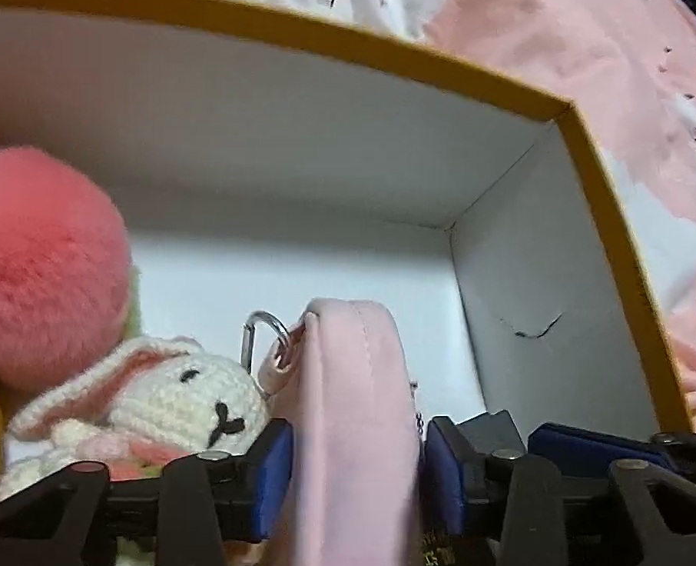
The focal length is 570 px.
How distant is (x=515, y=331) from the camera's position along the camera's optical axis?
0.876 ft

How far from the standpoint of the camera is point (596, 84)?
342 millimetres

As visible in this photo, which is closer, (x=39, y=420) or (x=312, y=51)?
(x=39, y=420)

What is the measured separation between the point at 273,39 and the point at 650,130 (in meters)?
0.296

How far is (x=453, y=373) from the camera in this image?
0.928 ft

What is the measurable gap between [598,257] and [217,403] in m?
0.161

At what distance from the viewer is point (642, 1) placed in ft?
2.746

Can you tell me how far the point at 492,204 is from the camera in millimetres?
291

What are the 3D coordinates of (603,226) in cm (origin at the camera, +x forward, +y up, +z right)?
(22.3, 2.4, 10.6)

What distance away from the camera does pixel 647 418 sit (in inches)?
7.62

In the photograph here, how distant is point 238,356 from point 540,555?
7.36 inches

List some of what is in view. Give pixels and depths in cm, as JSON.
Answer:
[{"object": "crochet bunny", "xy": [184, 388], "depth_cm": 17.2}, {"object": "cardboard box", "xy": [207, 5], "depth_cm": 17.2}, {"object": "pink pompom", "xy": [28, 265], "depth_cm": 15.3}, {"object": "upright pink pouch", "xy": [353, 397], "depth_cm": 14.2}]

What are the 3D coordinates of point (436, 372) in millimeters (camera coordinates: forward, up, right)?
(279, -44, 44)

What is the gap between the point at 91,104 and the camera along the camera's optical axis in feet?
0.651

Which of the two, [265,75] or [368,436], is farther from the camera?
[265,75]

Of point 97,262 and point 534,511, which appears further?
point 97,262

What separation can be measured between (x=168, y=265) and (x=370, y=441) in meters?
0.144

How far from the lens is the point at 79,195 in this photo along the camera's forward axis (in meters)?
0.170
